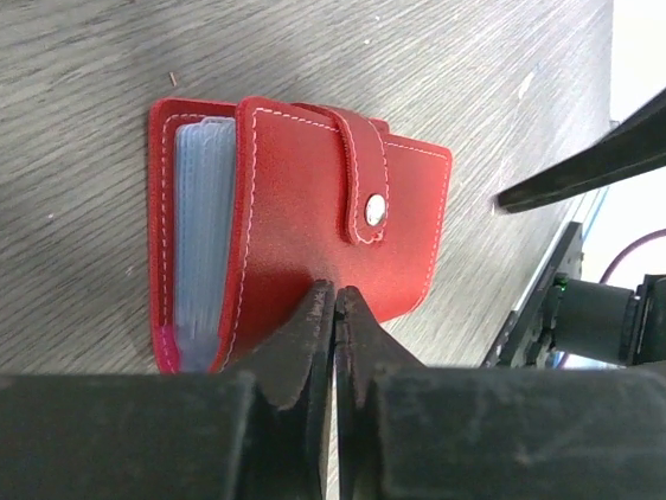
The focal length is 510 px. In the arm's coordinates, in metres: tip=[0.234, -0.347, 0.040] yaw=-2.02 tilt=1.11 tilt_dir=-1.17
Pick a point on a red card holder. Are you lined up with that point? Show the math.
Red card holder: pixel (341, 184)
Where the gripper would land if lowered vertically: (265, 280)
Error right in the picture ≈ 0.000 m
Error up in the picture ≈ 0.031 m
Picture right, in the arm's axes = (cos(yaw), sin(yaw)) = (cos(-2.02), sin(-2.02)) = (-0.434, -0.901)
Picture up, in the arm's axes = (-sin(yaw), cos(yaw)) = (0.901, -0.434)
Move = error right × picture right + error up × picture up = 0.000 × (-0.434, -0.901) + 0.031 × (0.901, -0.434) = (0.028, -0.013) m
New position = tip + move = (0.234, -0.347) + (0.028, -0.013) = (0.262, -0.360) m
Length of the move = √(0.028² + (-0.013)²) = 0.031 m
Lined up (within 0.02 m)? 0.031 ≥ 0.02, so no
